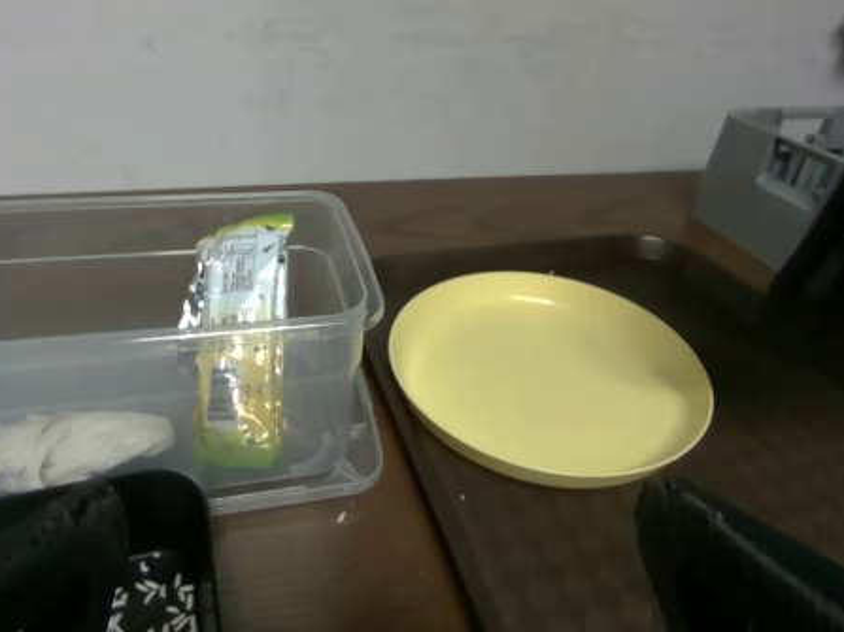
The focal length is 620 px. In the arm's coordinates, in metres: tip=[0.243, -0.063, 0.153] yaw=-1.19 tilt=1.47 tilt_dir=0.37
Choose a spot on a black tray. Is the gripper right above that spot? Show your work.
Black tray: pixel (799, 455)
Where the gripper would land: below the picture
Error right in the picture ≈ 0.242 m
Error up in the picture ≈ 0.171 m
Picture right, in the arm's axes = (cos(yaw), sin(yaw)) = (cos(-1.19), sin(-1.19)) = (0.372, -0.928)
Picture up, in the arm's axes = (-sin(yaw), cos(yaw)) = (0.928, 0.372)
Move = error right × picture right + error up × picture up = 0.242 × (0.372, -0.928) + 0.171 × (0.928, 0.372) = (0.249, -0.161) m
New position = tip + move = (0.243, -0.063) + (0.249, -0.161) = (0.492, -0.224) m
Length of the move = √(0.249² + (-0.161)²) = 0.297 m
Lined up (within 0.02 m)? 0.297 ≥ 0.02, so no
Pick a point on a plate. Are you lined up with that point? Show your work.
Plate: pixel (556, 383)
Where the gripper would land: below the picture
Error right in the picture ≈ 0.118 m
Error up in the picture ≈ 0.219 m
Picture right, in the arm's axes = (cos(yaw), sin(yaw)) = (cos(-1.19), sin(-1.19)) = (0.372, -0.928)
Picture up, in the arm's axes = (-sin(yaw), cos(yaw)) = (0.928, 0.372)
Move = error right × picture right + error up × picture up = 0.118 × (0.372, -0.928) + 0.219 × (0.928, 0.372) = (0.247, -0.028) m
New position = tip + move = (0.243, -0.063) + (0.247, -0.028) = (0.490, -0.091) m
Length of the move = √(0.247² + (-0.028)²) = 0.249 m
Lined up (within 0.02 m)? 0.249 ≥ 0.02, so no
